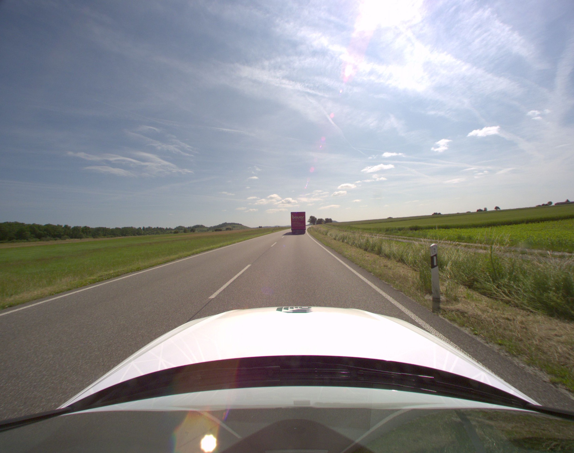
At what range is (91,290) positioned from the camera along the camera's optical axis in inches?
215

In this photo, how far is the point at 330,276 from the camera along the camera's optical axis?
6.45m

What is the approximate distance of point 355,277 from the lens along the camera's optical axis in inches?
251

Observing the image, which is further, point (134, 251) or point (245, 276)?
point (134, 251)

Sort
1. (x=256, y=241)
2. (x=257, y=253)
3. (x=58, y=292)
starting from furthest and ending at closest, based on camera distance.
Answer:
(x=256, y=241)
(x=257, y=253)
(x=58, y=292)

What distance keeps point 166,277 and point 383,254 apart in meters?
9.31

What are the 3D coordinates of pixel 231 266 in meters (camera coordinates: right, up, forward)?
(-2.33, -1.57, 8.33)

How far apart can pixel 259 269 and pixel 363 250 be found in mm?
7885

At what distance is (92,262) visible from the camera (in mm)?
19493

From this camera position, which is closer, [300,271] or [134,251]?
[300,271]

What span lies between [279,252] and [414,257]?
7.02m

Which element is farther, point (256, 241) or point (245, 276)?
point (256, 241)

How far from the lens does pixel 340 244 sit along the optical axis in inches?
654

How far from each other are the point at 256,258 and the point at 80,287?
609 cm

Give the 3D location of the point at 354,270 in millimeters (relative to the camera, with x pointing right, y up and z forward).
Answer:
(2153, -1507, 7282)

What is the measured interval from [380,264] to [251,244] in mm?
12165

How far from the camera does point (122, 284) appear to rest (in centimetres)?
609

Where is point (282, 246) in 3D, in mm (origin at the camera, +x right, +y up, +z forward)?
(-650, -1572, 16218)

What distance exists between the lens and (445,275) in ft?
19.9

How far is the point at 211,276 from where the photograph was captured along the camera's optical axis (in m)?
6.65

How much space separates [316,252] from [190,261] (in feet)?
21.7

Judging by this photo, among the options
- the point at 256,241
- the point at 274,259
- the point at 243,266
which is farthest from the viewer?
the point at 256,241

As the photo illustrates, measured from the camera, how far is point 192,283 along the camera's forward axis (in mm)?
5844
